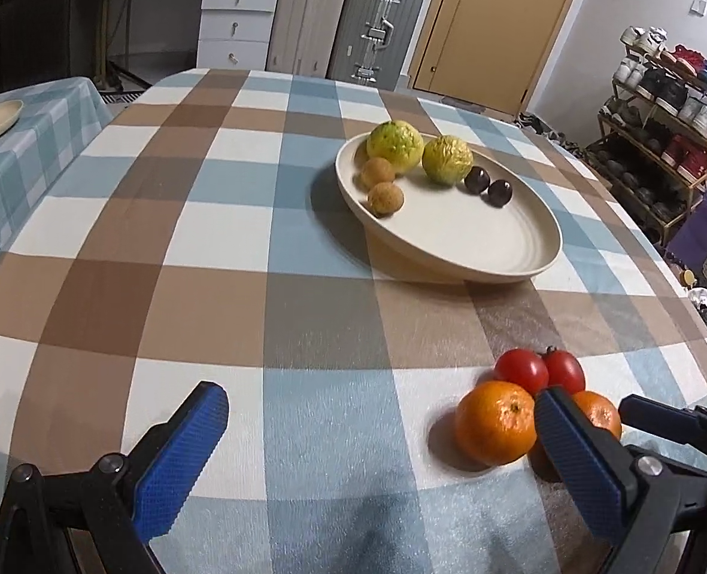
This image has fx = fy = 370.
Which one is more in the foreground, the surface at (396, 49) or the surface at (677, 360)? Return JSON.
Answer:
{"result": "surface at (677, 360)"}
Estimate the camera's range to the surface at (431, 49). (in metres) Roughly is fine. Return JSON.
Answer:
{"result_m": 2.5}
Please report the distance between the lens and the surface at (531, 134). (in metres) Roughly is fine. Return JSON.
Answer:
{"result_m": 0.6}
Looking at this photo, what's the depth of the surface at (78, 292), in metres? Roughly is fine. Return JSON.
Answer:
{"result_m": 0.2}
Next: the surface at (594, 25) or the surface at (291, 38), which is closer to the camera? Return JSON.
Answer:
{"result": "surface at (291, 38)"}
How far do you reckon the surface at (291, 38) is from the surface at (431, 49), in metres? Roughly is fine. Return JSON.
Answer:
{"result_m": 1.4}
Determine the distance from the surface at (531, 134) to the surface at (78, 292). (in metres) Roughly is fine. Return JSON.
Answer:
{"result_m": 0.8}
